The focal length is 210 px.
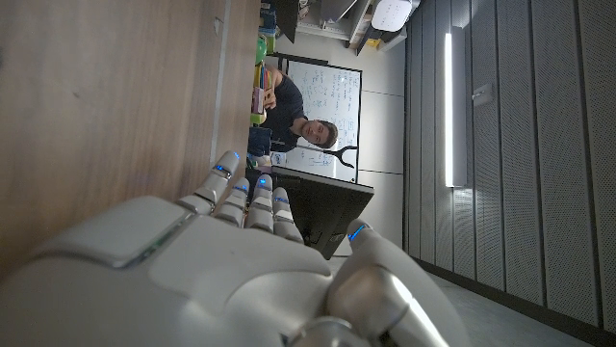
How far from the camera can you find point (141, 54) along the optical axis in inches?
4.64

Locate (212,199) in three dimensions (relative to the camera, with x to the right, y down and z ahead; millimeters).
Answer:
(-49, 10, 114)

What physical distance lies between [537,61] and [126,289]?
1961 millimetres

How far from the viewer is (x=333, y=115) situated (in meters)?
2.099

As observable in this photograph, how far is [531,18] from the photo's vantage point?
50.84 inches

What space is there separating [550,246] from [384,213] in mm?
1315

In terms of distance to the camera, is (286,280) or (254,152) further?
(254,152)

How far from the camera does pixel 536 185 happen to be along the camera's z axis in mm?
1218

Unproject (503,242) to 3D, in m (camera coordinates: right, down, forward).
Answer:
(1.287, 0.378, 1.372)

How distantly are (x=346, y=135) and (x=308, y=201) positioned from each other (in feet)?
4.749

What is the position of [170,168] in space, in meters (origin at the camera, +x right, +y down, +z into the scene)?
(-0.100, -0.007, 0.160)

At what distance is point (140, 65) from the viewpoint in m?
0.118

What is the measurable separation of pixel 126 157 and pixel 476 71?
2.206m

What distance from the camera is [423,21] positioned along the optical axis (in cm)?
227.2

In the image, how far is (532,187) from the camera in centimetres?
123.5

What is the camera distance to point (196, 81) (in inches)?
7.66

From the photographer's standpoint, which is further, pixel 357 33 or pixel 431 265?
pixel 357 33

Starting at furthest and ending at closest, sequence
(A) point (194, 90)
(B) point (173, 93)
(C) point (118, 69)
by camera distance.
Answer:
(A) point (194, 90), (B) point (173, 93), (C) point (118, 69)

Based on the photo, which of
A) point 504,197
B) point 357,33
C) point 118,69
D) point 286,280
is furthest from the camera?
point 357,33

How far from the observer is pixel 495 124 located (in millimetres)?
1474

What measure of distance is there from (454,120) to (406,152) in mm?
767

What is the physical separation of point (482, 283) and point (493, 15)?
1.760m
